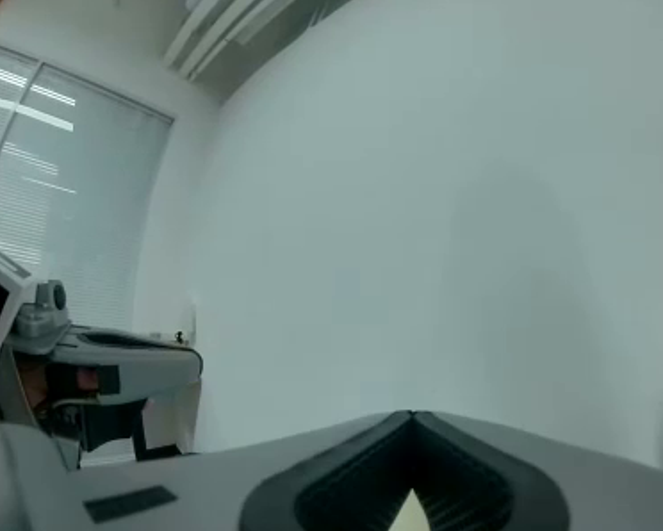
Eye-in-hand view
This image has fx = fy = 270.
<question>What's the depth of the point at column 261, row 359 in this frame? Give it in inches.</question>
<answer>37.7 inches</answer>
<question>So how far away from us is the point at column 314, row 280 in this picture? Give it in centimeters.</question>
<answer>80.9 centimeters</answer>
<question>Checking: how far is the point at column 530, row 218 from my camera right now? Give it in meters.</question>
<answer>0.409 meters</answer>
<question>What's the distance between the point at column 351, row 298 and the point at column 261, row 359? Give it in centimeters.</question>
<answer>47.1 centimeters</answer>
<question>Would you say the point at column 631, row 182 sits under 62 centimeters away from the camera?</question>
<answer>Yes</answer>
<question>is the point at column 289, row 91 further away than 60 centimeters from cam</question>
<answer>Yes</answer>
